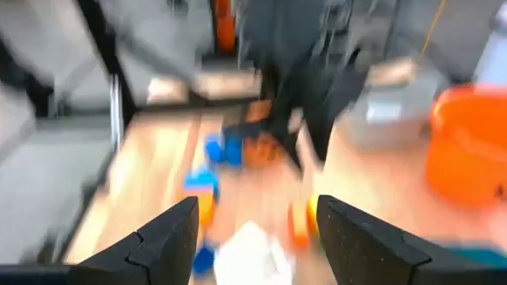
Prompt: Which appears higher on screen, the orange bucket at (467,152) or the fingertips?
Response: The orange bucket at (467,152) is higher in the camera image.

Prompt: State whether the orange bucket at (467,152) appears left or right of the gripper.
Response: Should be right.

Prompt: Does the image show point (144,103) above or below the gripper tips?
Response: In the image, point (144,103) is above the gripper tips.

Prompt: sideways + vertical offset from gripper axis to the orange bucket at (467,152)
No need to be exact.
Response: The gripper should go 30 cm to the right and 7 cm down.

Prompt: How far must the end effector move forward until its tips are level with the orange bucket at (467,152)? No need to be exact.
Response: About 25 cm along the axis.

